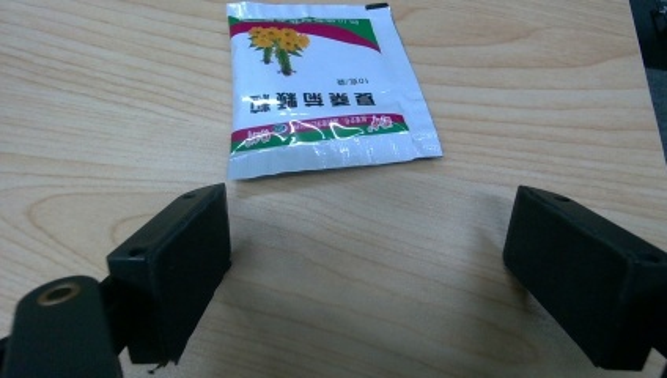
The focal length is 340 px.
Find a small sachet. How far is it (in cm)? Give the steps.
Pixel: (324, 88)
Endpoints: (234, 91), (412, 72)
Size in the image = √((412 − 234)² + (91 − 72)²) = 179 px
Actual size ≈ 6.7 cm
Depth = focal length × actual size ÷ size in the image = 340 × 6.7 ÷ 179 = 12.7 cm
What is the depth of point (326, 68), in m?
0.127
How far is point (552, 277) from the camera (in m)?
0.074
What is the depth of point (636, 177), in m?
0.113
